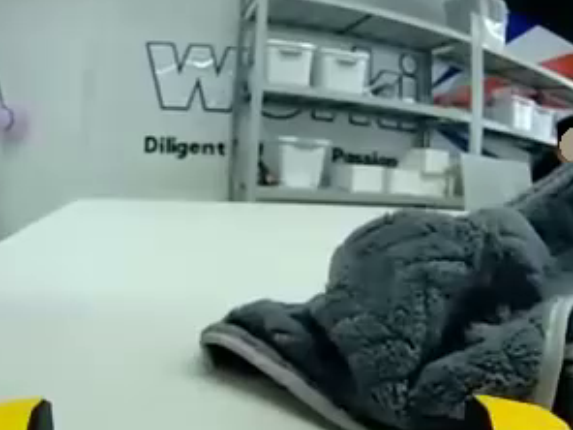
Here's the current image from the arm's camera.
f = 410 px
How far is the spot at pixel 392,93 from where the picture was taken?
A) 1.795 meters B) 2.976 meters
B)
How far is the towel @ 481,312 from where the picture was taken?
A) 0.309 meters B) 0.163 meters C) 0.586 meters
B)
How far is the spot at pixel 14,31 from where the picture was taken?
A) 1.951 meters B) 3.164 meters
A)
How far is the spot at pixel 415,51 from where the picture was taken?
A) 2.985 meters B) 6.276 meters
A)
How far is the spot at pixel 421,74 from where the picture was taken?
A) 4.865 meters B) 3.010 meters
B)
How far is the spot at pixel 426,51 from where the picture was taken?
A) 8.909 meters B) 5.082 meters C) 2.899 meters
C)
